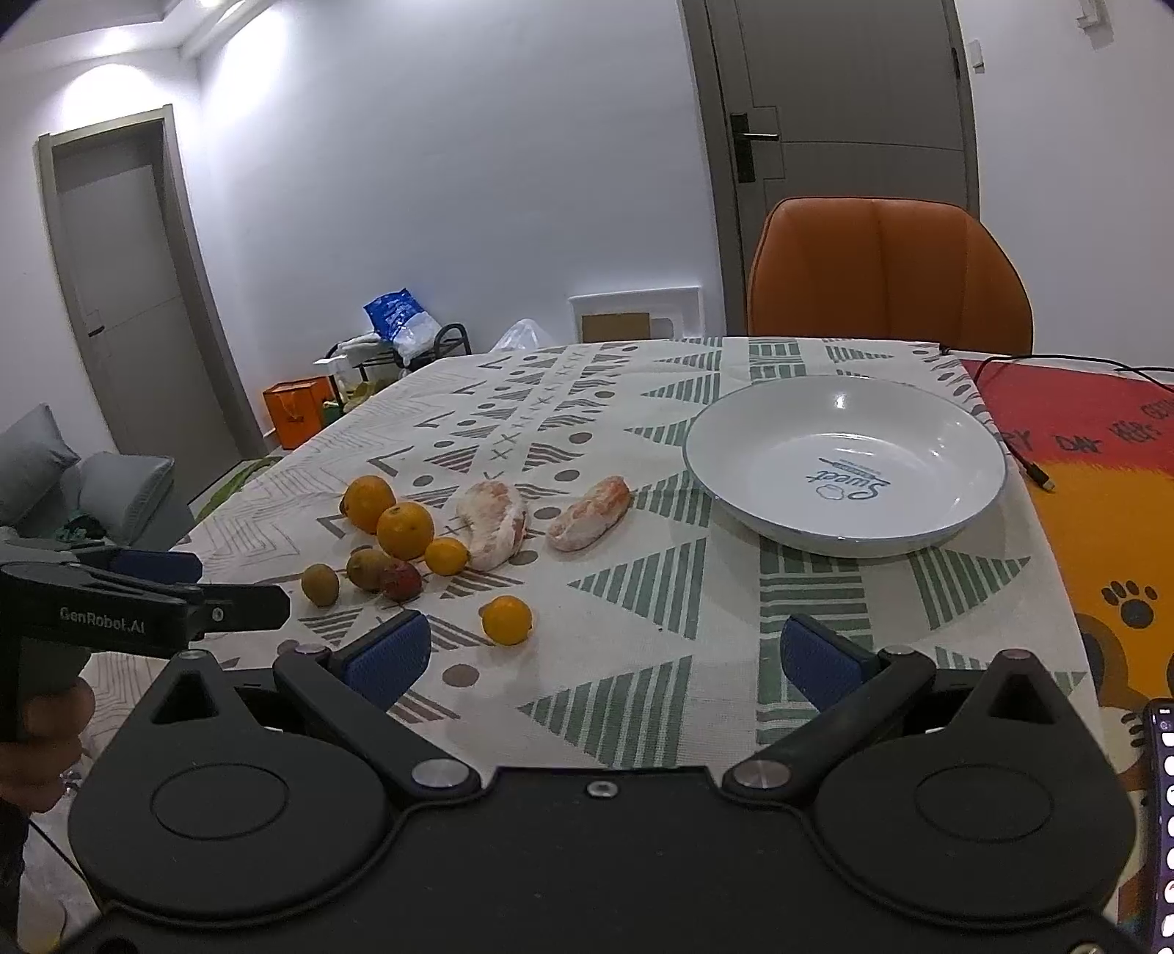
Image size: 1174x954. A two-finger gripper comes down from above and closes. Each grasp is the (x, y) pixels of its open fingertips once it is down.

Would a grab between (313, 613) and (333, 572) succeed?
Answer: Yes

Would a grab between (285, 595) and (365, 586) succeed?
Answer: No

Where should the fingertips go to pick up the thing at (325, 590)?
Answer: [[298, 626], [347, 560]]

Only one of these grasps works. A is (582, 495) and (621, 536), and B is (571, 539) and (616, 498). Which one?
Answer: A

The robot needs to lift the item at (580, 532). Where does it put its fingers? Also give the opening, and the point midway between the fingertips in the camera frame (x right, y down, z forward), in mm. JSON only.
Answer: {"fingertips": [[547, 505], [642, 531]], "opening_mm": 75, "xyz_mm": [-7, 20, 344]}

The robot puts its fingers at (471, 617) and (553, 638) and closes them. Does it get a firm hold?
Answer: Yes

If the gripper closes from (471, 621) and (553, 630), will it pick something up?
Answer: Yes

